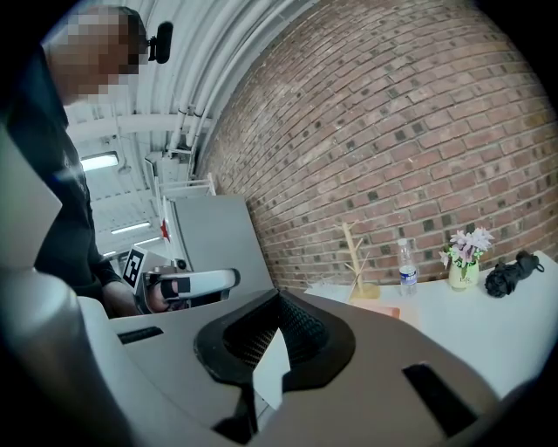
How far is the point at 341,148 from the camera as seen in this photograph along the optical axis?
50.8 centimetres

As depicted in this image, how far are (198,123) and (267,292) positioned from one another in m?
1.732

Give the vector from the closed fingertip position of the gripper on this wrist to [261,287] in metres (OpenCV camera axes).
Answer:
(-0.118, 0.409, 0.795)

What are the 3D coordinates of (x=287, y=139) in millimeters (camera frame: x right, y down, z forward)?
(53, -500, 687)

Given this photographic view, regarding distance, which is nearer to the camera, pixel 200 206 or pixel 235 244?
pixel 200 206

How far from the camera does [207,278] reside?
0.148m

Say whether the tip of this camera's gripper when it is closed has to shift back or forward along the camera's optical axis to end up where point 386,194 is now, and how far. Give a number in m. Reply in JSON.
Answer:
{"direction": "forward", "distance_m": 0.321}

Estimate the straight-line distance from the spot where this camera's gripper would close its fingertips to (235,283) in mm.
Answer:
75

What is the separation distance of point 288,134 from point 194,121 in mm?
1146

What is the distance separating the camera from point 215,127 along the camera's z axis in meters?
1.277

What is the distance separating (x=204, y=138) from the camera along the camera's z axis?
151.0cm

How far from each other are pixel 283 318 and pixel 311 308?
35 mm

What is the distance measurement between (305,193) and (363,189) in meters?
0.295

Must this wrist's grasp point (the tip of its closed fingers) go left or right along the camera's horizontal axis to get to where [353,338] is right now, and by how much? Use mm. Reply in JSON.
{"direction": "right", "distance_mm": 41}

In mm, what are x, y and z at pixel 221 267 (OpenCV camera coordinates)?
(-354, 266, 752)

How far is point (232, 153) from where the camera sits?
1.118m

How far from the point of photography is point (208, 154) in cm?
153.3

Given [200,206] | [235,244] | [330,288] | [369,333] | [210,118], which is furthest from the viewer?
[210,118]

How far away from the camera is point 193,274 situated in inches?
5.67

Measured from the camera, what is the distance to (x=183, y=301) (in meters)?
0.156

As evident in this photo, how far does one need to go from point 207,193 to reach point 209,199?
831mm

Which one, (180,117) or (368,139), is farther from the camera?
(180,117)

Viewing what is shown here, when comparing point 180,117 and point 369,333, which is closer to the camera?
point 369,333

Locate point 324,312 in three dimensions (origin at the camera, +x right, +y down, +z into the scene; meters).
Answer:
(0.029, 0.054, 0.069)

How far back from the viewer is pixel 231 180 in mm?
1223

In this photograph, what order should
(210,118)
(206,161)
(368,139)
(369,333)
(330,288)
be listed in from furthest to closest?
1. (206,161)
2. (210,118)
3. (330,288)
4. (368,139)
5. (369,333)

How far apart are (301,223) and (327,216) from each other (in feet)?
0.562
